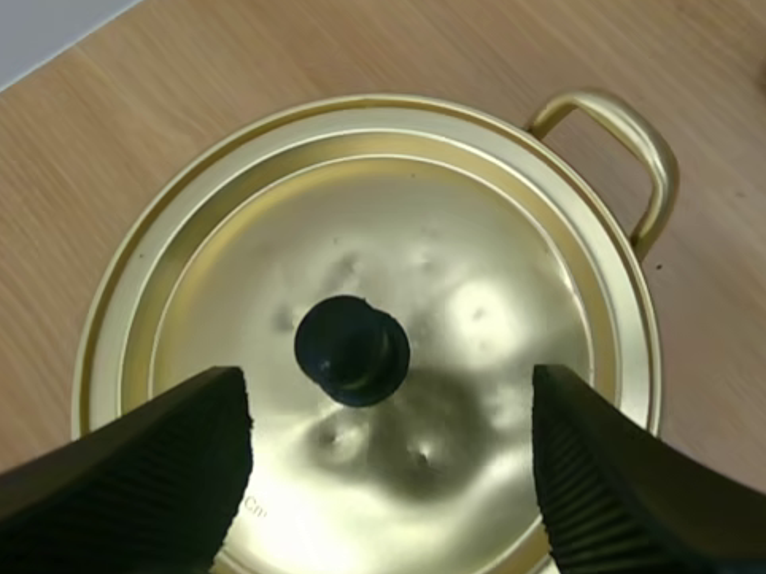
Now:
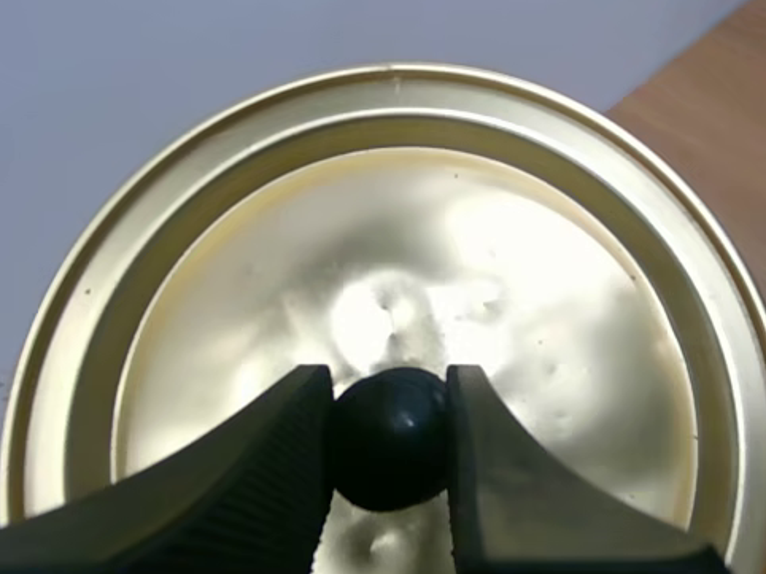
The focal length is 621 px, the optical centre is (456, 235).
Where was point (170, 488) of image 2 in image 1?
on the gripper
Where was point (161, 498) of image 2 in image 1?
on the gripper
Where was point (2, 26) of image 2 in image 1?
out of view
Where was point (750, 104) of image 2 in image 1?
out of view
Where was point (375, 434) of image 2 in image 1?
moved
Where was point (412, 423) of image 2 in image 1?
moved
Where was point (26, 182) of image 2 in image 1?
out of view
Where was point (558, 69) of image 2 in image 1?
out of view
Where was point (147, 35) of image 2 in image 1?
out of view
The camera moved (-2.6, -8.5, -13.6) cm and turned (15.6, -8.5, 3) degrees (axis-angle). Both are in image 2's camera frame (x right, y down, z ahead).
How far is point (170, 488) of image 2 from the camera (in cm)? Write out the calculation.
Same point in image 1: it moves with the camera, so can't triangulate
Depth by eye ≈ 7.3 cm
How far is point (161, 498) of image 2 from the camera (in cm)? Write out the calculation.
Same point in image 1: it moves with the camera, so can't triangulate
Depth by eye ≈ 7.0 cm
